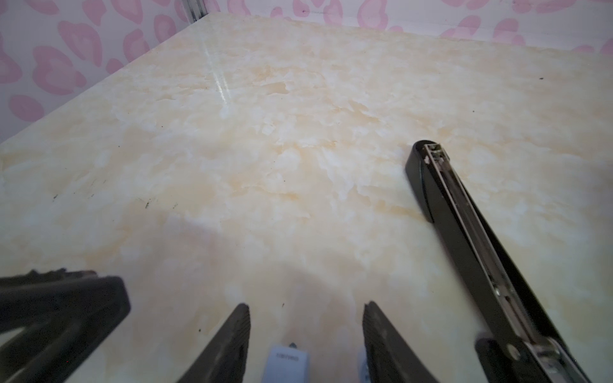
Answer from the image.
Would a leftward swipe starting at the black stapler, as seen by the camera, head toward the pale-blue block @ x=287, y=360?
yes

If someone pokes the right side of the black stapler from the camera's perspective, does it slide closer or farther with respect to the pale-blue block @ x=287, y=360?
closer

